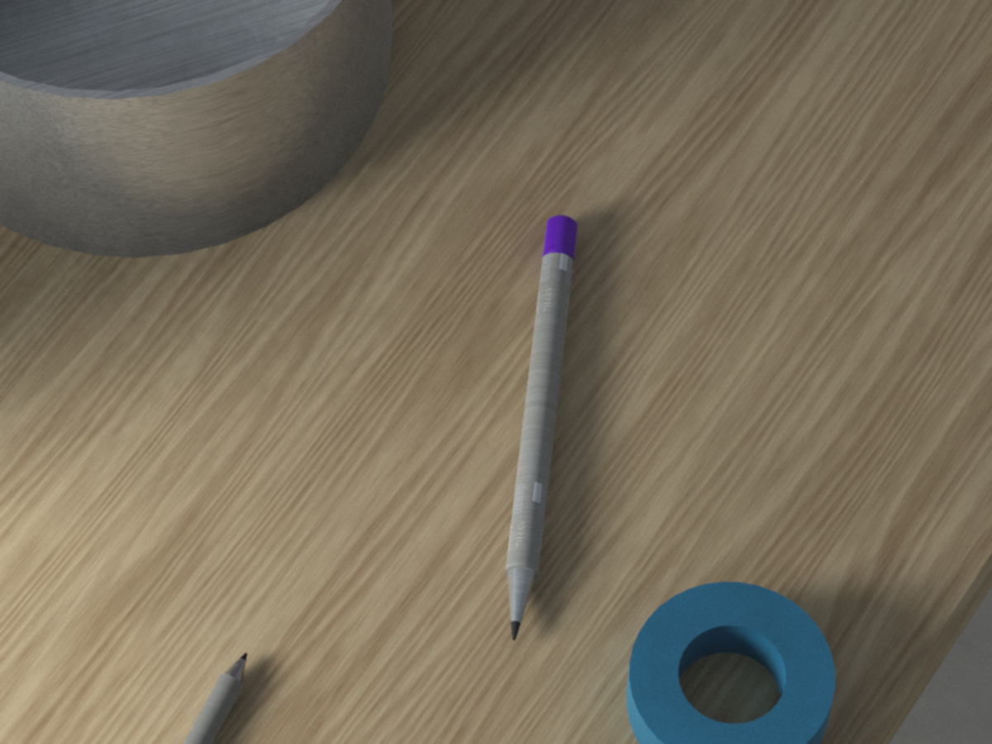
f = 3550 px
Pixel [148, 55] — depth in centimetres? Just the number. 117.9
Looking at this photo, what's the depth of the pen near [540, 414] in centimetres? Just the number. 110.6
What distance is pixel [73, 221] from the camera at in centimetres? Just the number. 112.8
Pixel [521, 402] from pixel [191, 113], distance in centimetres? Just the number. 14.0
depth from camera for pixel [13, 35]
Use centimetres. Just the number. 118.2
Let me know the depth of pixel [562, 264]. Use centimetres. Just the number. 113.4
